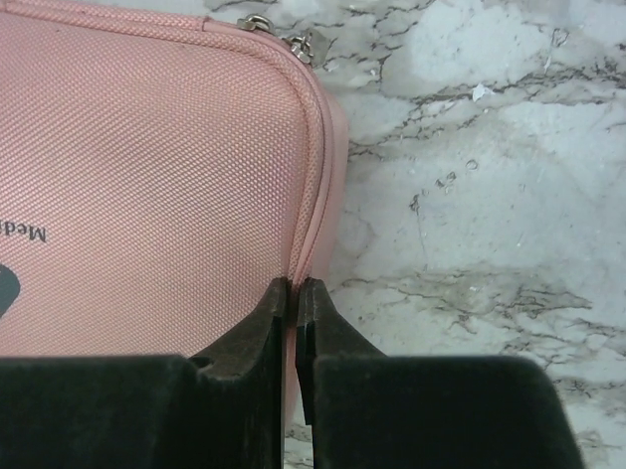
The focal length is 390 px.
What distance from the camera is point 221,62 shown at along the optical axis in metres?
0.130

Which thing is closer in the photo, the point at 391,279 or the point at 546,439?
the point at 546,439

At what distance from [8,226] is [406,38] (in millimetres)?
199

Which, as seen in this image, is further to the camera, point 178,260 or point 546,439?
point 178,260

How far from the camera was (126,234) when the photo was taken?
145 millimetres

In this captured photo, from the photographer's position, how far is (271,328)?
95 mm

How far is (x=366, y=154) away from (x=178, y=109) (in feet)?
0.369

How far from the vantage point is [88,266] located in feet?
0.496

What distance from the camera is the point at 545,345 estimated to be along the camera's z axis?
218 mm

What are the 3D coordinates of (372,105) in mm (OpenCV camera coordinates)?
(32, -69, 211)

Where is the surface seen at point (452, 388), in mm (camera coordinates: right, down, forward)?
(12, 13, 32)

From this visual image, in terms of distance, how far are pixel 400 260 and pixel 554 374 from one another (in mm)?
110

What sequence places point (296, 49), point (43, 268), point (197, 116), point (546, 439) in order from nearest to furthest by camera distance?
point (546, 439)
point (197, 116)
point (43, 268)
point (296, 49)

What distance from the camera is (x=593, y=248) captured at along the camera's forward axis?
20.5 centimetres

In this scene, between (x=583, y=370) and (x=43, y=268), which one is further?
(x=583, y=370)

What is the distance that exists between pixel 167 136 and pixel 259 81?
0.037 metres

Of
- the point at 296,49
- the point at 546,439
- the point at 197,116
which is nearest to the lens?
the point at 546,439

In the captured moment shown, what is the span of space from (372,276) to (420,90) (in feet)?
0.345

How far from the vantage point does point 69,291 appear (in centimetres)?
15.5

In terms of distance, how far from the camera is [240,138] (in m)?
0.131

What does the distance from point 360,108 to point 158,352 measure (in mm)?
157

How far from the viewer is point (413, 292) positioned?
0.226 meters

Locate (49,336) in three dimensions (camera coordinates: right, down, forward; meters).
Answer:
(-0.111, 0.043, 0.164)
